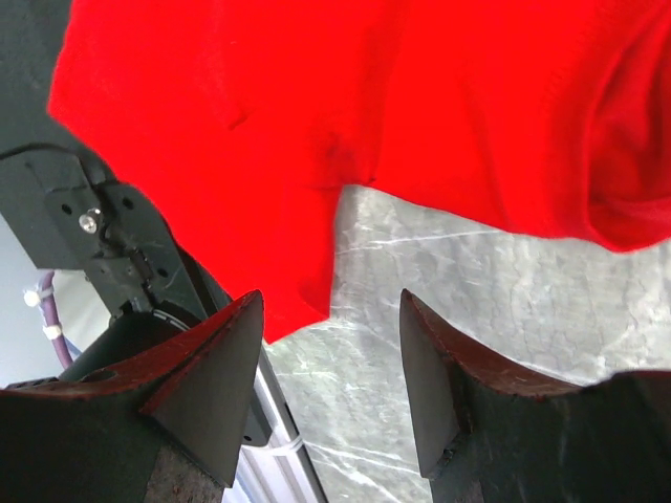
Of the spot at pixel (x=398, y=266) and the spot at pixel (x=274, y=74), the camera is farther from the spot at pixel (x=398, y=266).
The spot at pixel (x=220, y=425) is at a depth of 99 mm.
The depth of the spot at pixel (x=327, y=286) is 199 mm.
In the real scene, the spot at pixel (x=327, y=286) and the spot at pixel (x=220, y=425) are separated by 105 mm, point to point.
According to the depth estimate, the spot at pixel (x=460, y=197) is 155 mm from the camera.
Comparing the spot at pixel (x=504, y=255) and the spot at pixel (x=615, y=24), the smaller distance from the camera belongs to the spot at pixel (x=615, y=24).
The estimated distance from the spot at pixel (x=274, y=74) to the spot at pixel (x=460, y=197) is 81 mm.
